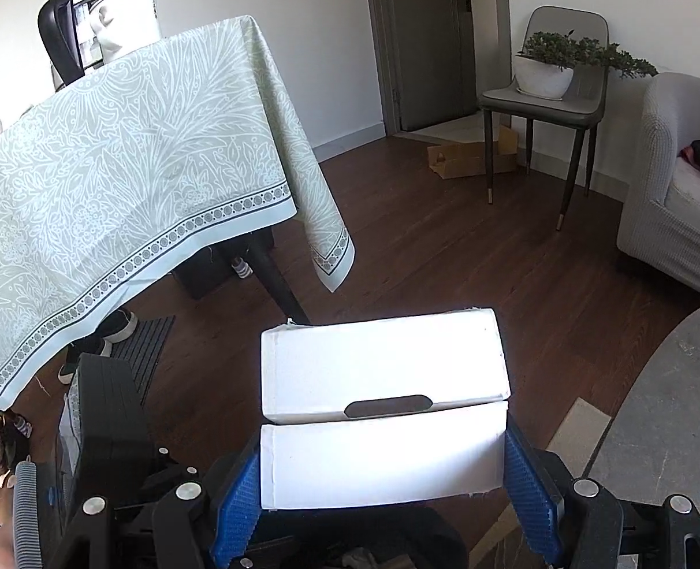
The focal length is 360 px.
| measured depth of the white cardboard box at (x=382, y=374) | 10.0 centimeters |
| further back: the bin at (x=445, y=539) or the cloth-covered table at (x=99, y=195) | the bin |
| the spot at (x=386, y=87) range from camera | 196.6 centimeters |
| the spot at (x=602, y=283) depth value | 85.5 centimeters |
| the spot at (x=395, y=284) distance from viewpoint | 100.3 centimeters |
